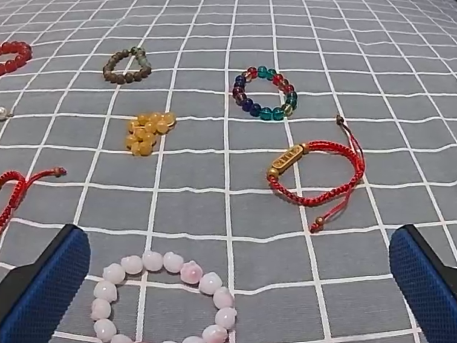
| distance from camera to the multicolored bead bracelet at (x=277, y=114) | 31.0 centimeters |
